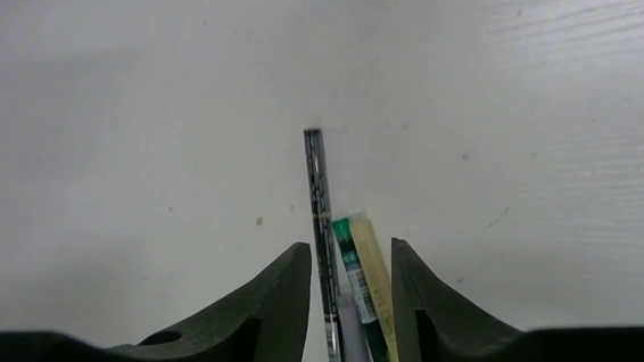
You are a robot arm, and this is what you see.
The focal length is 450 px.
> Is the dark pen at [315, 189] left or right of the gripper, and by how much?
a. right: 2.3 centimetres
b. left: 2.3 centimetres
b
> teleop check: sideways distance from claw to the green pen at [362, 303] (cm)?
right: 0.3 centimetres
> What's the distance from my viewpoint to the green pen at [362, 303]?
a. 52.7 centimetres
b. 24.8 centimetres
b
> Which way is the pale yellow pen at [371, 248] from the fingertips, left or right, and how far (cm)?
right: 0.8 centimetres
